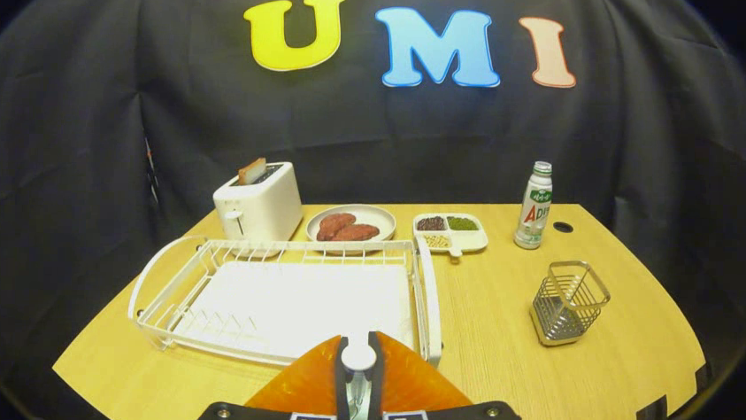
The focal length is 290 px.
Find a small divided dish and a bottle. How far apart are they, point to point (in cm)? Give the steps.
Small divided dish: at (451, 234), depth ~ 58.1 cm
Bottle: at (535, 206), depth ~ 47.9 cm
Gap across the image ~ 15.6 cm
Depth gap = 58.1 - 47.9 = 10.2 cm
Total distance = sqrt(gap across the image**2 + depth gap**2) = sqrt(15.6**2 + 10.2**2) = 18.6 cm
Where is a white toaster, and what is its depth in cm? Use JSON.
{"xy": [257, 204], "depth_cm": 51.7}
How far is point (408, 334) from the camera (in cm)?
35.6
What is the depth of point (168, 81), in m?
0.73
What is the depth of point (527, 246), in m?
0.52
